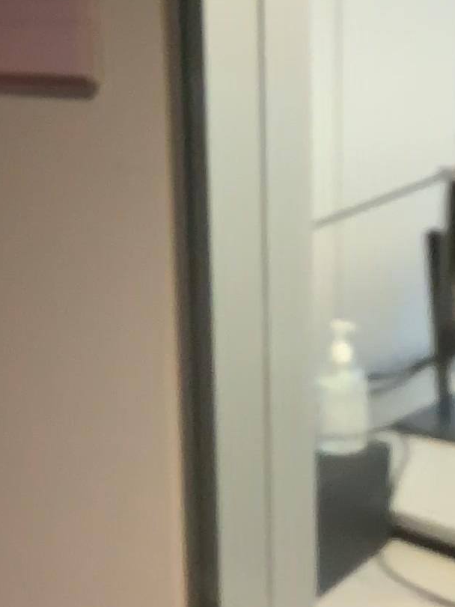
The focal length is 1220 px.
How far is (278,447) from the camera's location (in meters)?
0.73

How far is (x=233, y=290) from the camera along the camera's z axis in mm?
693

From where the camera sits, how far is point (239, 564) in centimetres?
73

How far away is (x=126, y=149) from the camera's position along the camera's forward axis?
2.24 ft

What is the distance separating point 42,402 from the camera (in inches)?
31.4

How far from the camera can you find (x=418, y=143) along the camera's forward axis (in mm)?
2436

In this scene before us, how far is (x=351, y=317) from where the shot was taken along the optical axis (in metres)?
2.45

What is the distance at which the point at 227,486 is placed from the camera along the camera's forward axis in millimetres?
722
